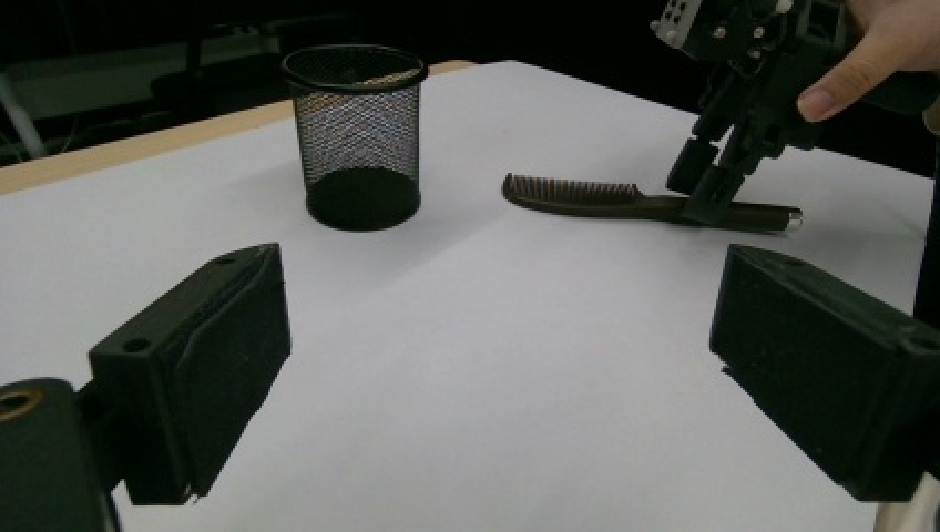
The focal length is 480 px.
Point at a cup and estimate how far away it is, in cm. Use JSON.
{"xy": [344, 160], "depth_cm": 29.6}
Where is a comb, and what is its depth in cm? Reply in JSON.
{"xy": [559, 196], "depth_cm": 37.3}
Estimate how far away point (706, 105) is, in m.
0.350
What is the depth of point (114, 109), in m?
1.727
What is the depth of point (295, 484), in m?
0.189
